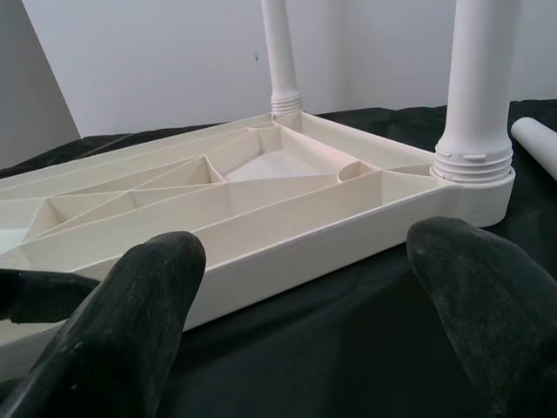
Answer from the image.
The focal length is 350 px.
### From where this photo was taken, how far away is the spot at (443,144) in centimetres?
27.0 centimetres

### I'm trying to figure out how much farther back the spot at (268,128) is than the spot at (458,185). Any idea in centimetres?
22.8 centimetres

### How far off is the spot at (55,222) from whoever took this picture in centimetres?
32.5 centimetres

### Is the spot at (520,348) farther from the camera than the spot at (534,236)? (Y/N)
N

### Distance, the spot at (268,128) to the spot at (534,236) in centimetres?
33.9 centimetres

